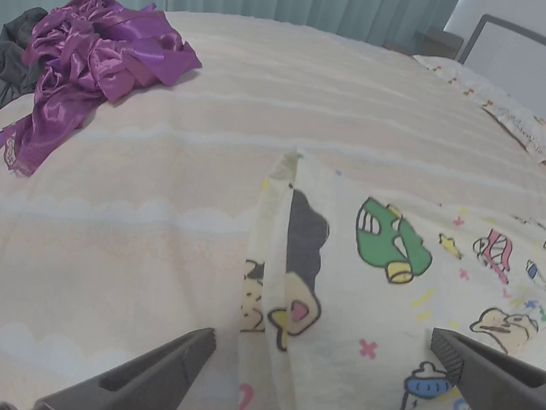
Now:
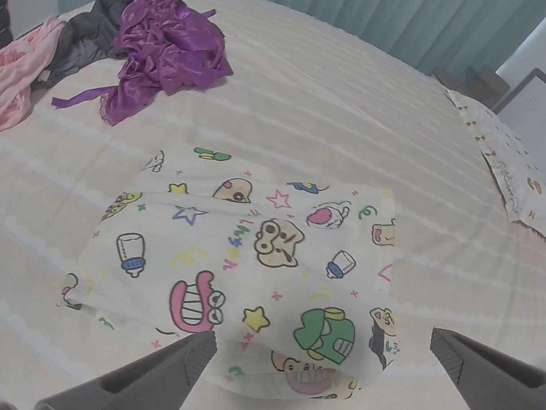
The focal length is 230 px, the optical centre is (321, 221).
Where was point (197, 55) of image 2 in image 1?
[147, 43]
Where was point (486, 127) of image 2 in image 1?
[469, 80]
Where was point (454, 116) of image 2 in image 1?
[434, 78]
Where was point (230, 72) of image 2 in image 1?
[198, 64]
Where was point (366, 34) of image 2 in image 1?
[309, 25]
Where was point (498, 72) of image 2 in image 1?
[446, 29]
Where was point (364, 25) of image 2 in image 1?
[307, 13]
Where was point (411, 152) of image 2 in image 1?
[442, 116]
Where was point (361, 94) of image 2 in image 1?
[355, 68]
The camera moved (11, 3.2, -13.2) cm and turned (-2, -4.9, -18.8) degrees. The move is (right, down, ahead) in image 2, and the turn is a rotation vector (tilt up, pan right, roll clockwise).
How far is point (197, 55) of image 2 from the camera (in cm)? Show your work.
In image 1: (147, 43)
Lens distortion: too large to triangulate
Depth by eye ≈ 30.6 cm
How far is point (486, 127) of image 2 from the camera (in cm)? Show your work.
In image 1: (469, 80)
Lens distortion: too large to triangulate
Depth by eye ≈ 75.5 cm
